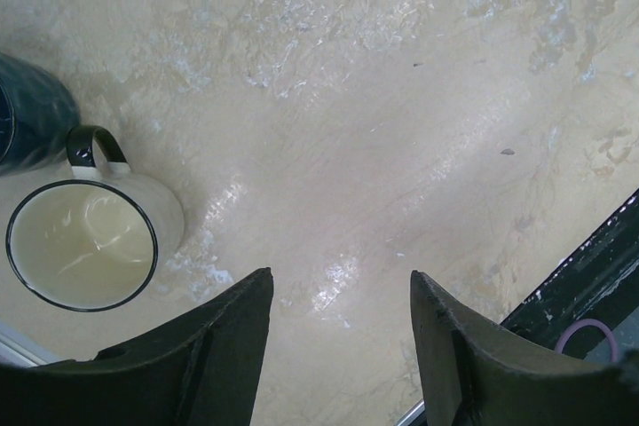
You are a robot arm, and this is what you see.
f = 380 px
Prompt: If I draw an arrow from the gripper to the cream mug near (x=82, y=244), does it point right or left?
[a] left
[b] right
Response: a

Prompt: Suppose you tipped the photo onto its side so its top edge faced right. Which of the cream mug near (x=82, y=244) or the dark blue cylinder near (x=15, y=106) would sit nearer the left edge?
[a] the dark blue cylinder
[b] the cream mug
Response: b

Prompt: After a horizontal flip (left swapped with right), which half of the image would the cream mug near (x=82, y=244) be in, left or right?
[a] right
[b] left
Response: a

Prompt: Cutting away the image from the bottom up, is the dark blue cylinder near (x=15, y=106) gone before the cream mug near (x=82, y=244)?
[a] yes
[b] no
Response: b

